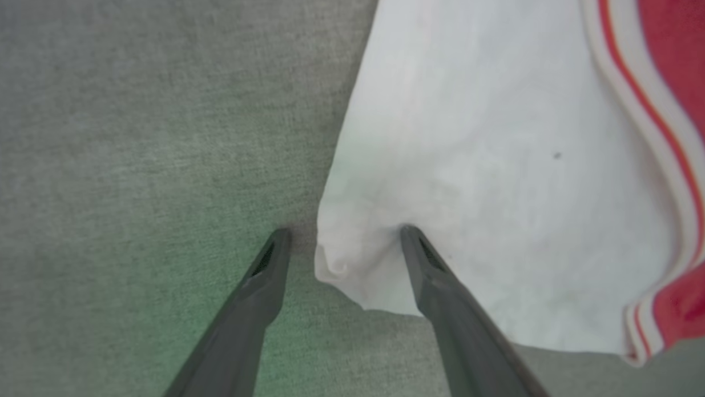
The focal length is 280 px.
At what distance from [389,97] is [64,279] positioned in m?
0.124

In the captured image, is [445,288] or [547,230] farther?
[547,230]

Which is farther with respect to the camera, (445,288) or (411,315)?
(411,315)

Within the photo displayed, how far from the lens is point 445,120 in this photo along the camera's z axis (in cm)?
9.0

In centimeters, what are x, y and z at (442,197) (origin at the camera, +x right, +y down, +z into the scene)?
(3.1, 0.0, 9.6)

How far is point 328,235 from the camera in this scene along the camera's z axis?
94mm

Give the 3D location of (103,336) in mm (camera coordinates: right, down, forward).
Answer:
(-89, 49, 95)

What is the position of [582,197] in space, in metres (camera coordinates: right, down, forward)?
(0.084, 0.000, 0.101)

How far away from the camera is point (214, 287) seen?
0.093 metres

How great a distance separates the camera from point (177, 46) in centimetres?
7.9

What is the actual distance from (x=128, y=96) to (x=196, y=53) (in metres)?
0.025

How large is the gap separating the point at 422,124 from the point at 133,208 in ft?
0.315

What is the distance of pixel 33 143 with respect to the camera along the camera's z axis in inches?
3.17

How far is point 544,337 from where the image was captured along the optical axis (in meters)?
0.112

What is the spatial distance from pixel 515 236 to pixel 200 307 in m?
0.114

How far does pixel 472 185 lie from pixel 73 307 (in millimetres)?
144

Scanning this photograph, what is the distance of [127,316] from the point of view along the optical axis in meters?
0.093

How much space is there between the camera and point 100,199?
85 millimetres

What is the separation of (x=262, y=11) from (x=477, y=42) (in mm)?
66

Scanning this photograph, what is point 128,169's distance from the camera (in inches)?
3.30

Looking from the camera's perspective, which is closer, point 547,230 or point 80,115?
point 80,115
